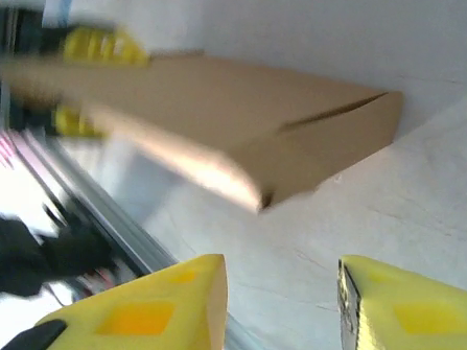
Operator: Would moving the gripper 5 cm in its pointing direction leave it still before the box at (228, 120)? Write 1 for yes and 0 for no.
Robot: 1
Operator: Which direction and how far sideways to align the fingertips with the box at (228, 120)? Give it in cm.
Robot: Left 2.5 cm.
